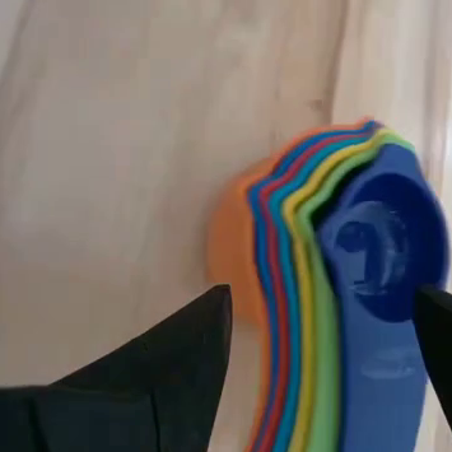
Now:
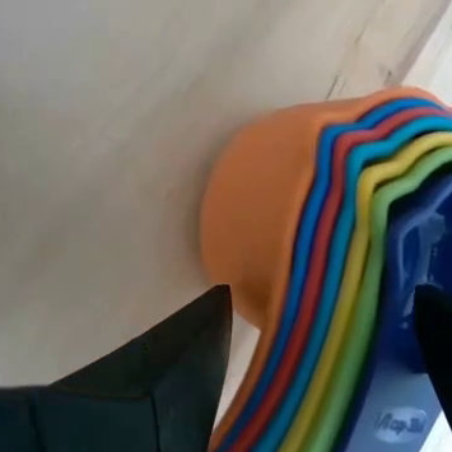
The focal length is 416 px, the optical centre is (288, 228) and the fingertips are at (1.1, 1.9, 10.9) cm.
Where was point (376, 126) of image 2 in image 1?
[286, 170]
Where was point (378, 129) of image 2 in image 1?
[288, 172]
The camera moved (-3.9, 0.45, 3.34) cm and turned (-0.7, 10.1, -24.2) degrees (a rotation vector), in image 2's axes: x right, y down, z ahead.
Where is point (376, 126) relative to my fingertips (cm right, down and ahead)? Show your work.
Same point in image 1: (286, 170)
Lens distortion: small
Without the rotation = (286, 170) rotated by (0.7, -10.1, 24.2) degrees = (240, 153)
Parallax in x = 240 − 376 = -136 px
Pixels from centre = 240 − 288 = -48 px
Depth = (focal length × move right − pixels from centre × move ahead) ÷ parallax = (416 × (-3.9) − (-48) × 3.34) ÷ (-136) = (-1622.4 − (-160.32)) ÷ (-136) = -1462.08 ÷ (-136) = 10.8 cm
Right of the camera = (x − centre x) × depth ÷ focal length = (376 − 288) × 10.8 ÷ 416 = 2.3 cm
Down from the camera = (y − centre y) × depth ÷ focal length = (126 − 228) × 10.8 ÷ 416 = -2.6 cm
From the fingertips = (right, down, depth) − fingertips = (2.3, -2.6, 10.8) − (1.1, 1.9, 10.9) = (1.2, -4.5, -0.1) cm
Between the fingers? no
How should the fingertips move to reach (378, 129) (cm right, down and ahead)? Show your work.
Same point in image 1: (288, 172)
Lens distortion: small
Without the rotation = (288, 172) rotated by (0.7, -10.1, 24.2) degrees = (241, 156)
Parallax in x = 241 − 378 = -137 px
Pixels from centre = 241 − 288 = -47 px
Depth = (focal length × move right − pixels from centre × move ahead) ÷ parallax = (416 × (-3.9) − (-47) × 3.34) ÷ (-137) = (-1622.4 − (-156.98)) ÷ (-137) = -1465.42 ÷ (-137) = 10.7 cm
Right of the camera = (x − centre x) × depth ÷ focal length = (378 − 288) × 10.7 ÷ 416 = 2.3 cm
Down from the camera = (y − centre y) × depth ÷ focal length = (129 − 228) × 10.7 ÷ 416 = -2.5 cm
From the fingertips = (right, down, depth) − fingertips = (2.3, -2.5, 10.7) − (1.1, 1.9, 10.9) = (1.2, -4.4, -0.2) cm
Between the fingers? no
